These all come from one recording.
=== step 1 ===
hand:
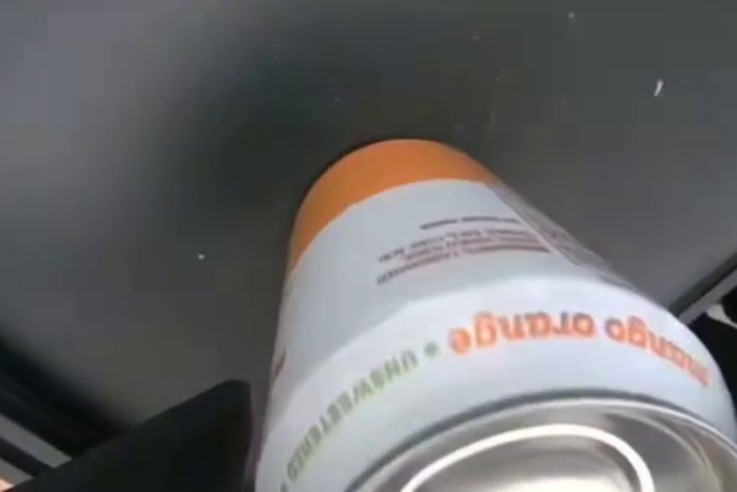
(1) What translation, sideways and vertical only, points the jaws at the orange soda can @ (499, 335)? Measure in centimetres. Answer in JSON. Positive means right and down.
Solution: {"right_cm": 0.4, "down_cm": -2.8}
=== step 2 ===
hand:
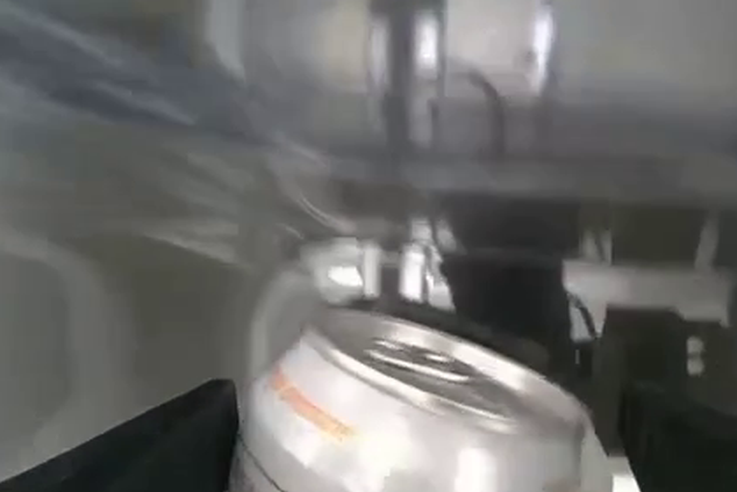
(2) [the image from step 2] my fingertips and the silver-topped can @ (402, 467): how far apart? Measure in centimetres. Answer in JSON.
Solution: {"result_cm": 2.3}
